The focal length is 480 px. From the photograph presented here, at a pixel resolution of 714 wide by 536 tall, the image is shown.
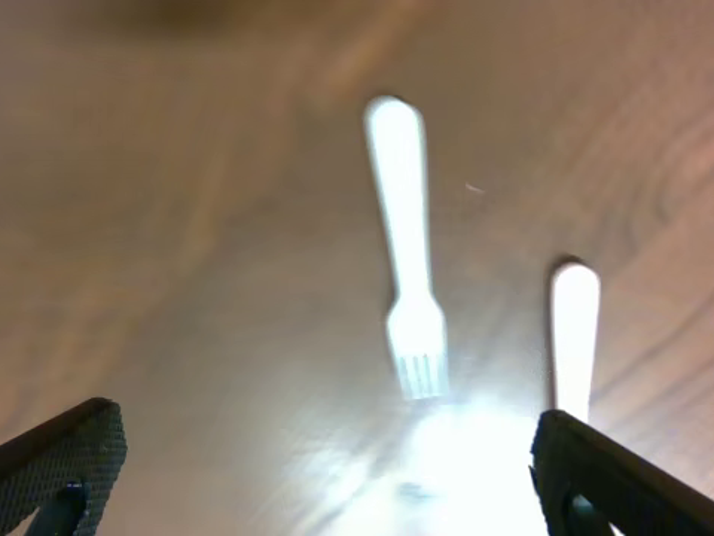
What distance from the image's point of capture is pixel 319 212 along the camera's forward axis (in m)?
0.27

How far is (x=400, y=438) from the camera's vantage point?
0.946ft

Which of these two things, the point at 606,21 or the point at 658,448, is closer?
the point at 606,21

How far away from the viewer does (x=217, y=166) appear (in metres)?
0.26

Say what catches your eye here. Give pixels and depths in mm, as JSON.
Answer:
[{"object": "white fork", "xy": [406, 253], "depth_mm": 271}]

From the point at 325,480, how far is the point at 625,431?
0.18m

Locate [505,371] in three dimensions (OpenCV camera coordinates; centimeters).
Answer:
(8.5, 6.0, 28.4)

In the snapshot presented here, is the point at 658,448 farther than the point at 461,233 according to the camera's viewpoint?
Yes

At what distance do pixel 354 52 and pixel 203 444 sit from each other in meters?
0.24

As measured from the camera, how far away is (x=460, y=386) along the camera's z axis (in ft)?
0.93

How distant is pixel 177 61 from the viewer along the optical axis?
0.816 ft

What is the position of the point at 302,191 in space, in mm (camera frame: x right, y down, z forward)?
(-30, -42, 263)

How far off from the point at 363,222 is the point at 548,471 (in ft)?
0.62

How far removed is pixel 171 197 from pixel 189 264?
38mm

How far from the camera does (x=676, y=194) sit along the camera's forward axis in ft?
0.89

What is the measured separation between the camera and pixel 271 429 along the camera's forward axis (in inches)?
11.18

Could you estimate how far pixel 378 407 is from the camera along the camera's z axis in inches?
11.20
